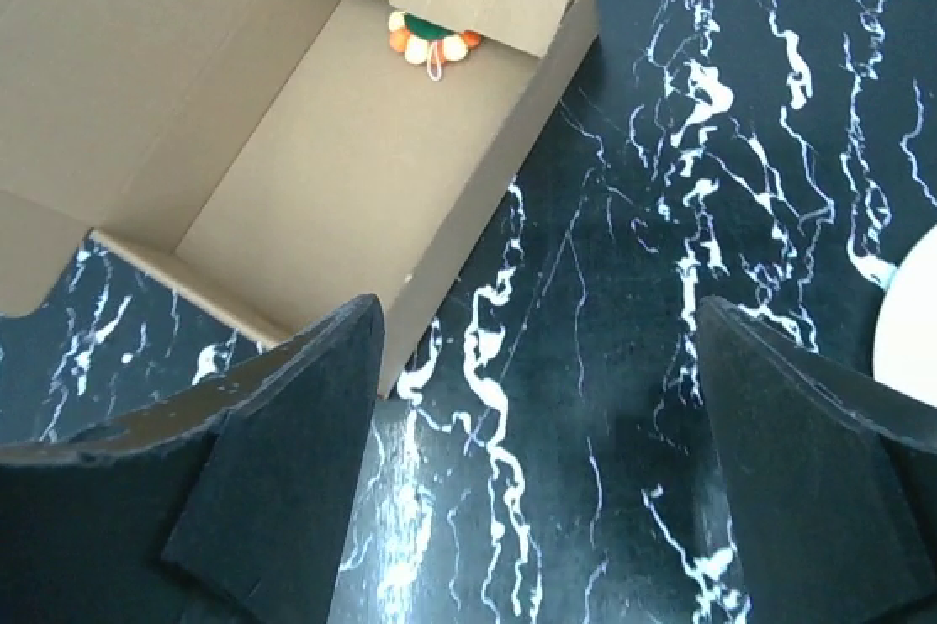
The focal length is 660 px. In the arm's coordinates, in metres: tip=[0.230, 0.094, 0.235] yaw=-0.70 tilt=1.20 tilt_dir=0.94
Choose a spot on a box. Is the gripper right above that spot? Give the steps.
Box: pixel (211, 106)
Where the gripper would land: (621, 392)
Gap right in the picture ≈ -0.229 m
Gap up in the picture ≈ 0.164 m
Picture right, in the arm's axes = (cos(yaw), sin(yaw)) = (cos(-0.70), sin(-0.70)) = (0.765, -0.644)
Picture up, in the arm's axes = (-sin(yaw), cos(yaw)) = (0.644, 0.765)
Move = gap right × picture right + gap up × picture up = -0.229 × (0.765, -0.644) + 0.164 × (0.644, 0.765) = (-0.070, 0.273) m
Target = tip + move = (0.230, 0.094) + (-0.070, 0.273) = (0.160, 0.367) m
Distance to move = √((-0.070)² + 0.273²) = 0.282 m
Lined up (within 0.02 m)? 0.282 ≥ 0.02, so no
